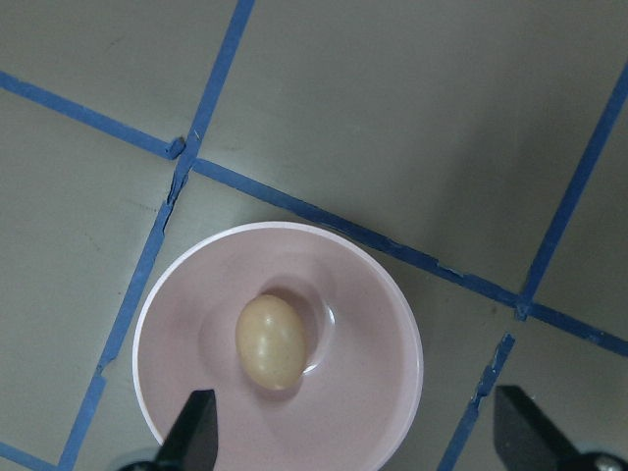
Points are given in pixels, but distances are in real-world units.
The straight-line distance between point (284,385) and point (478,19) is 25.5 cm.
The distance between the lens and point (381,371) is 27.5 cm.
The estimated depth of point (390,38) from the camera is 28.4 cm.
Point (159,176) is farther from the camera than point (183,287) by 4.6 cm.
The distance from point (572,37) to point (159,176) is 27.5 cm.
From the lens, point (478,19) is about 28.2 cm away.
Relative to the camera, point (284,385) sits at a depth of 27.2 cm.
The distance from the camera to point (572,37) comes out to 28.2 cm.
